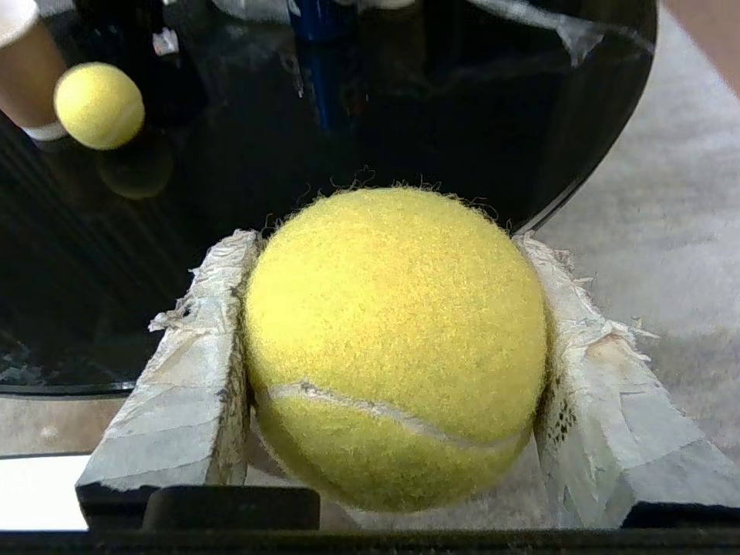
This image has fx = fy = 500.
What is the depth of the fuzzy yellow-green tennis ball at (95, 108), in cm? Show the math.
Actual span ≈ 6.5 cm
Endpoints: (70, 134), (127, 77)
Apparent span = √((127 − 70)² + (134 − 77)²) = 81 px
Depth = focal length × actual span ÷ apparent span = 500 × 6.5 ÷ 81 = 40.1 cm
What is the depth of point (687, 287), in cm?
75.8
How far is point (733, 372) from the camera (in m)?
0.681
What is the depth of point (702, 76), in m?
0.993
